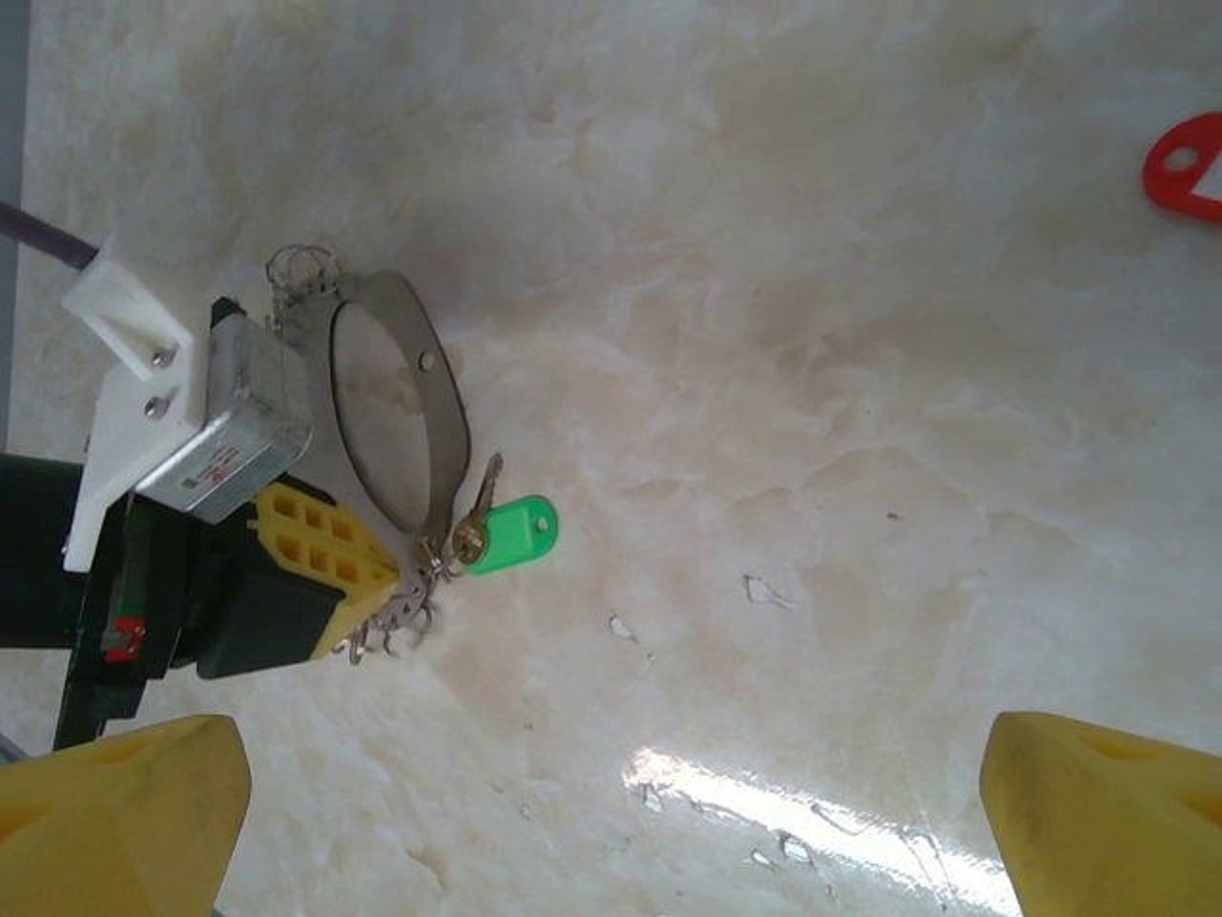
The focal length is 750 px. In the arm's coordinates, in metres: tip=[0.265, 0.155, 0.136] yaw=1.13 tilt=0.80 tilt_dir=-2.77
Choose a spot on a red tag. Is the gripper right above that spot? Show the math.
Red tag: at (1184, 170)
Where the gripper would land: (905, 628)
Gap right in the image ~ 0.063 m
Gap up in the image ~ 0.104 m
Image right, in the arm's axes = (cos(yaw), sin(yaw)) = (cos(1.13), sin(1.13)) = (0.427, 0.904)
Image up, in the arm's axes = (-sin(yaw), cos(yaw)) = (-0.904, 0.427)
Move = gap right * image right + gap up * image up = 0.063 * (0.427, 0.904) + 0.104 * (-0.904, 0.427) = (-0.067, 0.101) m
Target = tip + move = (0.265, 0.155) + (-0.067, 0.101) = (0.198, 0.256) m
Length of the move = sqrt((-0.067)**2 + 0.101**2) = 0.121 m
Lined up (within 0.02 m)? 0.121 >= 0.02, so no
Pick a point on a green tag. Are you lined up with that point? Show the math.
Green tag: at (512, 535)
Where the gripper would land: (905, 628)
Gap right in the image ~ -0.136 m
Gap up in the image ~ 0.023 m
Image right, in the arm's axes = (cos(yaw), sin(yaw)) = (cos(1.13), sin(1.13)) = (0.427, 0.904)
Image up, in the arm's axes = (-sin(yaw), cos(yaw)) = (-0.904, 0.427)
Move = gap right * image right + gap up * image up = -0.136 * (0.427, 0.904) + 0.023 * (-0.904, 0.427) = (-0.079, -0.113) m
Target = tip + move = (0.265, 0.155) + (-0.079, -0.113) = (0.186, 0.042) m
Length of the move = sqrt((-0.079)**2 + (-0.113)**2) = 0.138 m
Lined up (within 0.02 m)? 0.138 >= 0.02, so no
